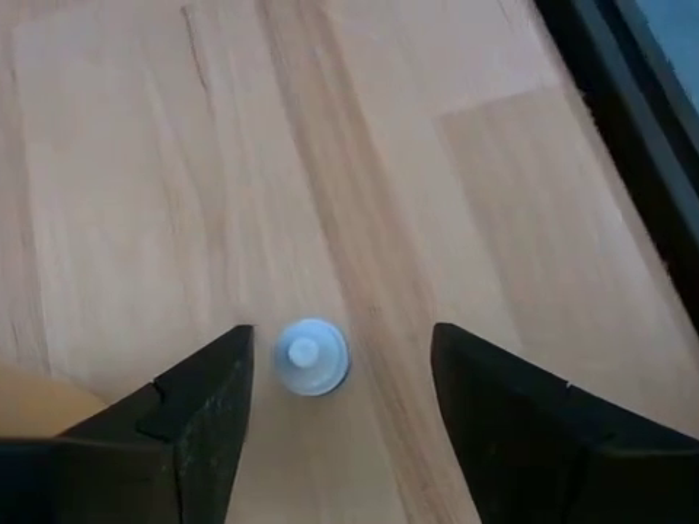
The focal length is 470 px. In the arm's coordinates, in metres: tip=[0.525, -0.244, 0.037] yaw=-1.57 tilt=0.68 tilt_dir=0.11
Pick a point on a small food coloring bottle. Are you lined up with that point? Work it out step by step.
Small food coloring bottle: pixel (312, 357)
Spot straight below the gripper: (343, 349)
Gap right in the image ≈ -0.007 m
Gap up in the image ≈ -0.003 m
Image right, in the arm's axes = (cos(yaw), sin(yaw)) = (cos(-1.57), sin(-1.57)) = (0.001, -1.000)
Image up, in the arm's axes = (-sin(yaw), cos(yaw)) = (1.000, 0.001)
Move = gap right × image right + gap up × image up = -0.007 × (0.001, -1.000) + (-0.003) × (1.000, 0.001) = (-0.003, 0.007) m
New position = tip + move = (0.525, -0.244) + (-0.003, 0.007) = (0.522, -0.237) m
Length of the move = √((-0.003)² + 0.007²) = 0.008 m
Lined up (within 0.02 m)? 0.008 < 0.02, so yes
